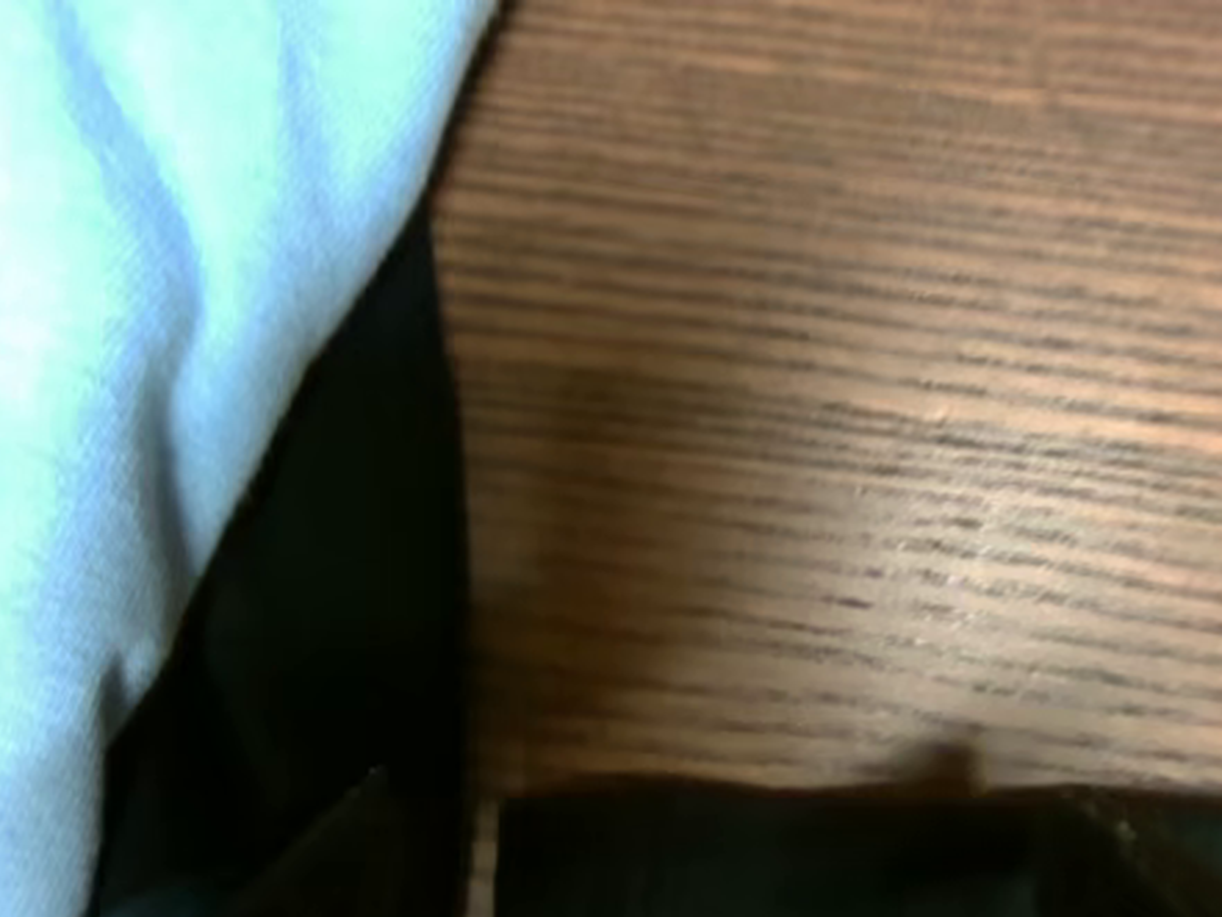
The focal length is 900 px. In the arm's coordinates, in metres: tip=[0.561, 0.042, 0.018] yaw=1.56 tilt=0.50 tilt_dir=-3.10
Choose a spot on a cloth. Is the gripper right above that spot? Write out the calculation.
Cloth: pixel (131, 167)
Going straight down, the gripper lands at: (720, 770)
Offset right in the image ≈ -0.062 m
Offset up in the image ≈ 0.067 m
Image right, in the arm's axes = (cos(yaw), sin(yaw)) = (cos(1.56), sin(1.56)) = (0.011, 1.000)
Image up, in the arm's axes = (-sin(yaw), cos(yaw)) = (-1.000, 0.011)
Move = offset right × image right + offset up × image up = -0.062 × (0.011, 1.000) + 0.067 × (-1.000, 0.011) = (-0.068, -0.061) m
New position = tip + move = (0.561, 0.042) + (-0.068, -0.061) = (0.493, -0.019) m
Distance to move = √((-0.068)² + (-0.061)²) = 0.091 m
Lined up (within 0.02 m)? 0.091 ≥ 0.02, so no
